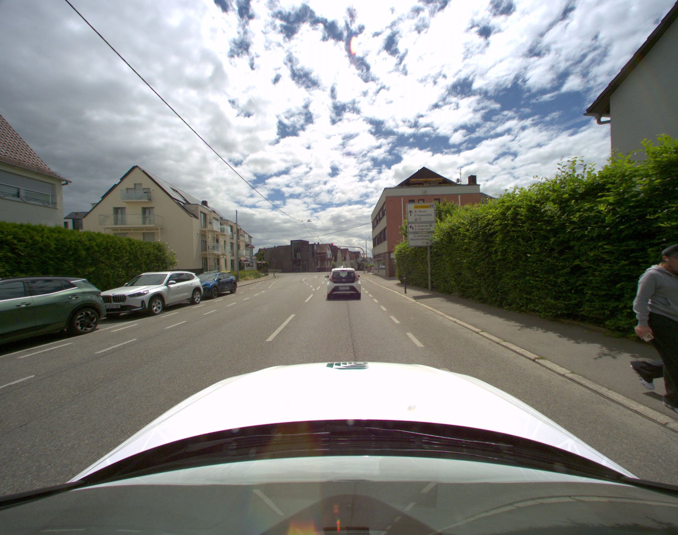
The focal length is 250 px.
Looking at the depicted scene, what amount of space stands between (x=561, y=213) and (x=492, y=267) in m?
2.88

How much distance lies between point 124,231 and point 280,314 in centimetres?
2932

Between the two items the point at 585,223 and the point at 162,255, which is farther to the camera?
the point at 162,255

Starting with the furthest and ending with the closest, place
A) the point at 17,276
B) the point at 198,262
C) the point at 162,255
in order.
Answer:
the point at 198,262 > the point at 162,255 > the point at 17,276

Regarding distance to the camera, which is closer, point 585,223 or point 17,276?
point 585,223

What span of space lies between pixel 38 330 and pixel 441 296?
12.6 meters

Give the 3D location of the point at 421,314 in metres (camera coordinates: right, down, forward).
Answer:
(2.39, 1.47, 7.80)

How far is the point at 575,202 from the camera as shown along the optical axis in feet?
16.7

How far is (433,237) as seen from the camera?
13375 mm

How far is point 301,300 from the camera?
462 inches

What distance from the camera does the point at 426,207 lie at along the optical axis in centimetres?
1328

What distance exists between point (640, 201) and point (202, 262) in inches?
1363

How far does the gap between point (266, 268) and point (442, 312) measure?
7063cm

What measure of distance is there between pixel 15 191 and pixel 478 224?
902 inches

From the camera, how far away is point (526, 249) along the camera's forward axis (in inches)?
249

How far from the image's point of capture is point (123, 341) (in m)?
5.93

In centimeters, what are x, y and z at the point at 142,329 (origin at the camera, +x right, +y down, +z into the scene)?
(-561, 176, 709)

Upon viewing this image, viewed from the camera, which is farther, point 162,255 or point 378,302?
point 162,255

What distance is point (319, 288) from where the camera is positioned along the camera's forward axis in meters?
17.7

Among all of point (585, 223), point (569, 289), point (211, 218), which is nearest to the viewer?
point (585, 223)

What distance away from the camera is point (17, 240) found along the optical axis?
864cm

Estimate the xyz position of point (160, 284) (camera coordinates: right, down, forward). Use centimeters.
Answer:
(-729, 72, 1010)

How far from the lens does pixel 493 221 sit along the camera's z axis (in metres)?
7.44
